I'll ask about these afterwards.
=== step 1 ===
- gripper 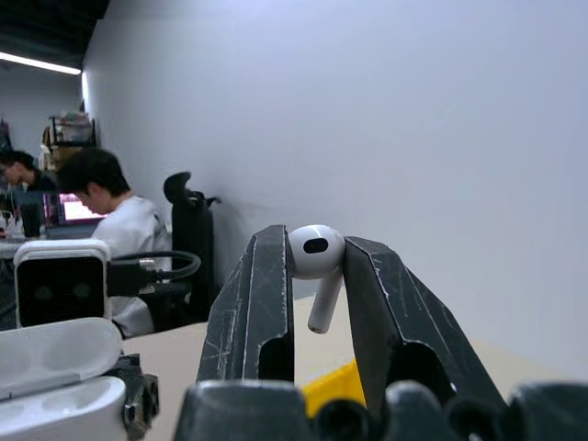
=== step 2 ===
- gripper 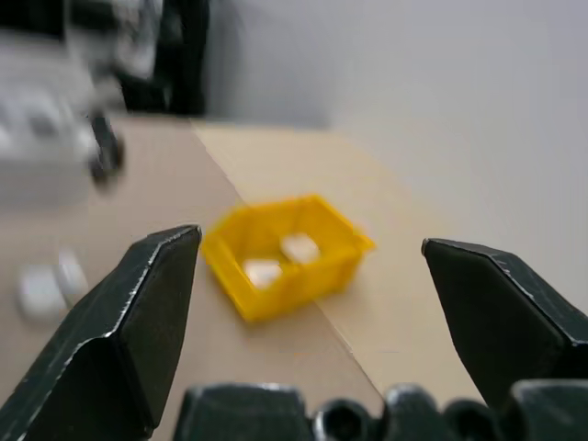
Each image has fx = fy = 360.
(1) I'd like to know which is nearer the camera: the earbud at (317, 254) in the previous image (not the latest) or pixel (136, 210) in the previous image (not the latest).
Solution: The earbud at (317, 254) in the previous image (not the latest)
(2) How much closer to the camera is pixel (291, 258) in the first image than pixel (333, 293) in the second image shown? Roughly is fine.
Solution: 14 inches
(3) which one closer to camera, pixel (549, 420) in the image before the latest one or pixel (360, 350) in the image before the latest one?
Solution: Pixel (549, 420) in the image before the latest one
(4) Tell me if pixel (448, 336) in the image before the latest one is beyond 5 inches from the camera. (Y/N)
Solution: N
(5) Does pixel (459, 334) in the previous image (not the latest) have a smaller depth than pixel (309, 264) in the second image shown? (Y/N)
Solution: Y
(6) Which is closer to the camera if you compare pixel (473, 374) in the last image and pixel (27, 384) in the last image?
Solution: Pixel (27, 384) in the last image
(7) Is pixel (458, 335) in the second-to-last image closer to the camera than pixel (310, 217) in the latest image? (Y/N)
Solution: Y
